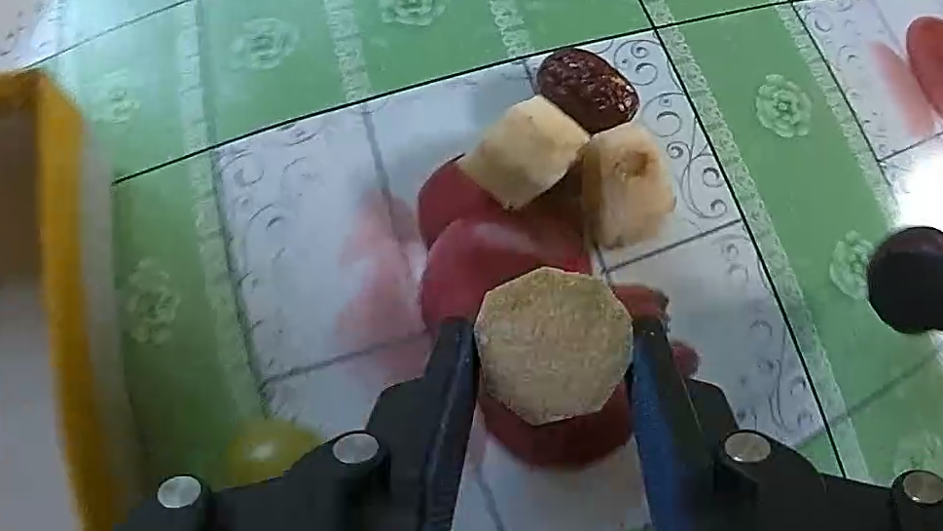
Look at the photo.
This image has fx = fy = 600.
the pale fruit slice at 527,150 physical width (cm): 2.7
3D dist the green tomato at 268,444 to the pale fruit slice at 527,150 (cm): 9.1
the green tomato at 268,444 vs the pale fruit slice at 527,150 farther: pale fruit slice
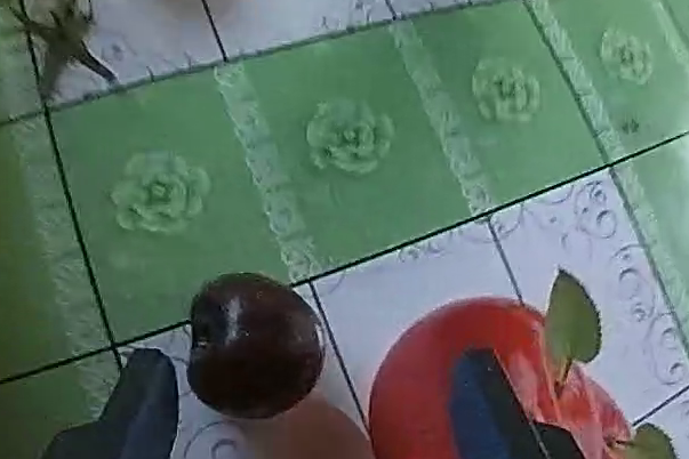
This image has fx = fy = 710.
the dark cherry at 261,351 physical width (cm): 2.6
